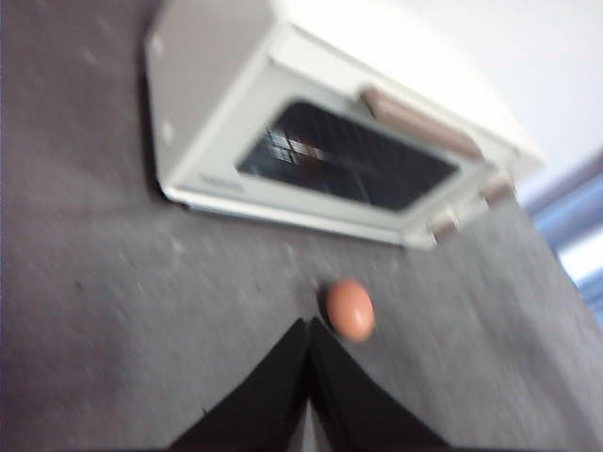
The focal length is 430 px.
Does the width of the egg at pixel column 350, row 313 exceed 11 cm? no
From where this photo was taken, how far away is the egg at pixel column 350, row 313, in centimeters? 39.9 cm
